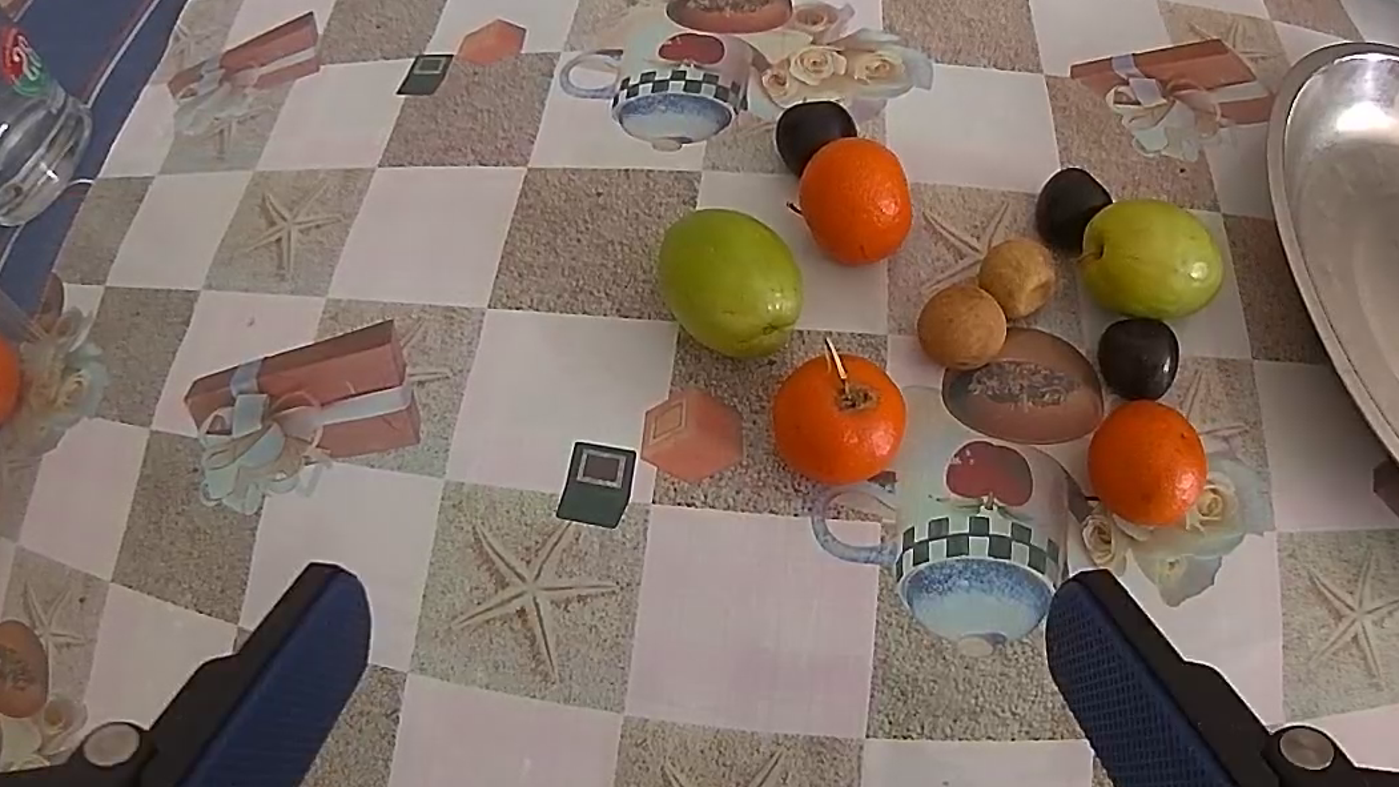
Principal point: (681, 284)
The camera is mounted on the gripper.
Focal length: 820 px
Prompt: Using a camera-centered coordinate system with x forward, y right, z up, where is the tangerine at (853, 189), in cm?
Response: 24.0, 4.6, 4.2

